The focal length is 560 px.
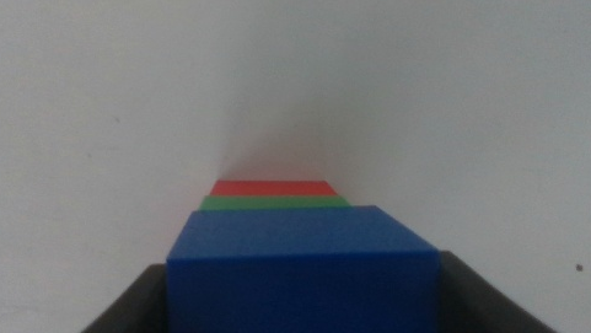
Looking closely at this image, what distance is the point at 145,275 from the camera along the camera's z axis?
11.2 centimetres

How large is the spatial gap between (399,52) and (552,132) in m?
0.081

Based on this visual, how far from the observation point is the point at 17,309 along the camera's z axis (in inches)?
9.53

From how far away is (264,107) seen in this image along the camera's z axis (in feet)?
0.809

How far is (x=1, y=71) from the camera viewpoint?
233 millimetres

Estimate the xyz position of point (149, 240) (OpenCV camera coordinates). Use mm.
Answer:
(-65, 33, 245)

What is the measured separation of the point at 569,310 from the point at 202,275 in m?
0.224

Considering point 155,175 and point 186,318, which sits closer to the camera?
point 186,318

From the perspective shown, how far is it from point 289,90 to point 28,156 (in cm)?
11.5

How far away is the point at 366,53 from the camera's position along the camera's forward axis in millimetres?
249

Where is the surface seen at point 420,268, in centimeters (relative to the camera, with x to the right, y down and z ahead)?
(2.5, 2.1, 11.3)

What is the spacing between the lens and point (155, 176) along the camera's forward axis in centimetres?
24.3

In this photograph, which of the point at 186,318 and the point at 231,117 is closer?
the point at 186,318

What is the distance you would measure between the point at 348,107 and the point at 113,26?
10.7cm

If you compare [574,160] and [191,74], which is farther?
[574,160]

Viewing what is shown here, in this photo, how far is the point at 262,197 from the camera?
229 mm

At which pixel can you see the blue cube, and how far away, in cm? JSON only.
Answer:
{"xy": [304, 296], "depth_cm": 11.0}

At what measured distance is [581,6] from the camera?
10.17 inches
